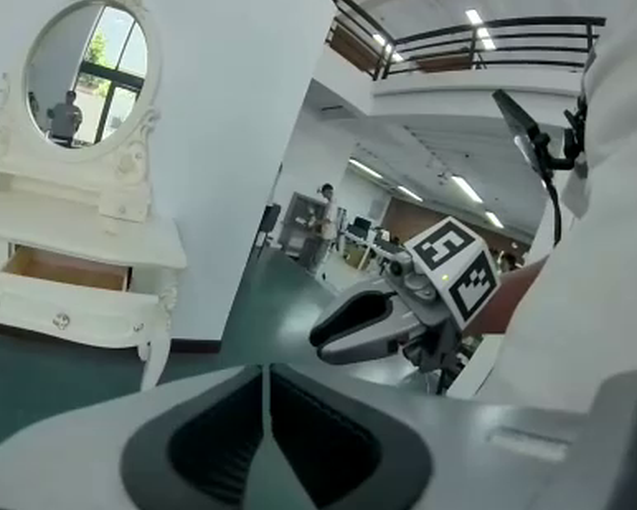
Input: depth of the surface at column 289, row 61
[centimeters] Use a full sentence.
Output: Measured from the camera, the surface at column 289, row 61 is 97.1 centimeters away.
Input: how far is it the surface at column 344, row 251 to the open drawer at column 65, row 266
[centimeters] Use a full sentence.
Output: Taking depth into account, the surface at column 344, row 251 and the open drawer at column 65, row 266 are 509.7 centimeters apart.
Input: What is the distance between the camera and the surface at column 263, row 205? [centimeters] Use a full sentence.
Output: By my estimate, the surface at column 263, row 205 is 118.8 centimeters from the camera.
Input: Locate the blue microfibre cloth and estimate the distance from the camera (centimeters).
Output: No blue microfibre cloth in view, so I can't say.
